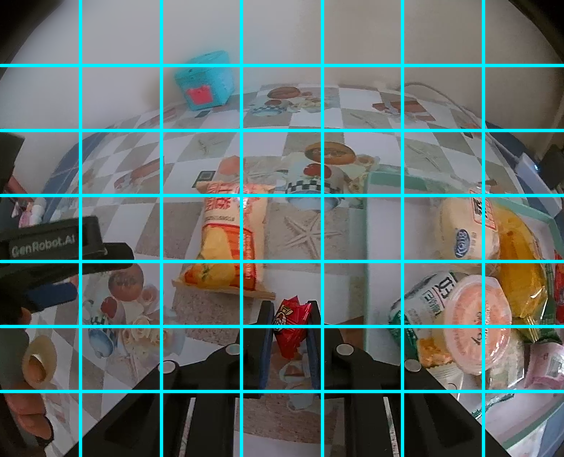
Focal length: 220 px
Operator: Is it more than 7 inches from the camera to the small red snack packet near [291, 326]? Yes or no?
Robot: No.
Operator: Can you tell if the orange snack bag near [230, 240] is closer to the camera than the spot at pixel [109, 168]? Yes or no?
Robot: Yes.
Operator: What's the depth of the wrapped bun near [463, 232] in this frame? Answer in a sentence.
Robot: The wrapped bun near [463, 232] appears at a camera distance of 4.2 inches.
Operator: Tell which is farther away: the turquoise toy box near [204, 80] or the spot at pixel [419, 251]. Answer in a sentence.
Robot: Between the turquoise toy box near [204, 80] and the spot at pixel [419, 251], the object deeper in the scene is the turquoise toy box near [204, 80].
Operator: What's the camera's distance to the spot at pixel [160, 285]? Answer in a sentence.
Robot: In this image, the depth of the spot at pixel [160, 285] is roughly 6.4 inches.
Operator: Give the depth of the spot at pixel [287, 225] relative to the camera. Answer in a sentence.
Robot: Relative to the camera, the spot at pixel [287, 225] sits at a depth of 7.0 inches.
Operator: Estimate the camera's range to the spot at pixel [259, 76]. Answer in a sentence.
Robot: Seen from the camera, the spot at pixel [259, 76] lies at a depth of 13.0 inches.
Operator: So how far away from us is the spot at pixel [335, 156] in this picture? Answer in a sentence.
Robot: The spot at pixel [335, 156] lies at roughly 8.5 inches from the camera.
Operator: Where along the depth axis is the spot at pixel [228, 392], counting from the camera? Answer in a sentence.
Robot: The spot at pixel [228, 392] lies at roughly 2.1 inches from the camera.
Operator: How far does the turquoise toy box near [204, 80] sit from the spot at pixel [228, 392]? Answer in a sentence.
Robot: The vector from the spot at pixel [228, 392] to the turquoise toy box near [204, 80] has a length of 14.4 inches.
